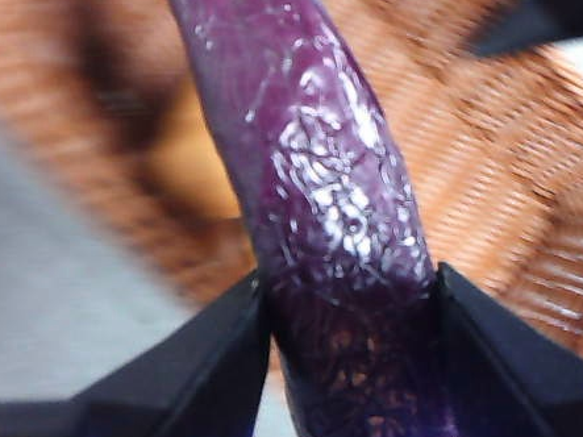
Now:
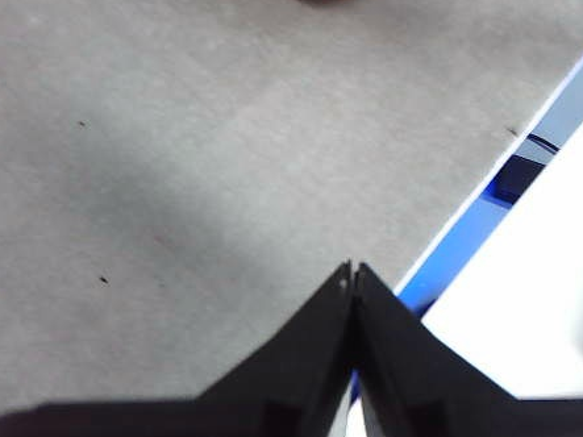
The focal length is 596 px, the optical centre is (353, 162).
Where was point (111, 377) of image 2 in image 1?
out of view
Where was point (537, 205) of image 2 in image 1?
out of view
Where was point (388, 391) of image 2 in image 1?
on the gripper
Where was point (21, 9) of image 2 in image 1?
out of view
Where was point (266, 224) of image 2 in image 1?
out of view
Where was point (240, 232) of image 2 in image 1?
out of view
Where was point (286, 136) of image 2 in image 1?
out of view
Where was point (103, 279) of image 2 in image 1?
out of view
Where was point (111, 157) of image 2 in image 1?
out of view
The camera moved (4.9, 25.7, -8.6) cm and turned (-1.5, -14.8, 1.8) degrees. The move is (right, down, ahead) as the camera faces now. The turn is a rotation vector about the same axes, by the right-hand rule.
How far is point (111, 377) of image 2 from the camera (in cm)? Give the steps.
In image 1: out of view, so can't triangulate
Depth by eye ≈ 37.4 cm
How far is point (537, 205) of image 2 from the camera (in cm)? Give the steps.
In image 1: out of view, so can't triangulate
Depth by eye ≈ 44.8 cm
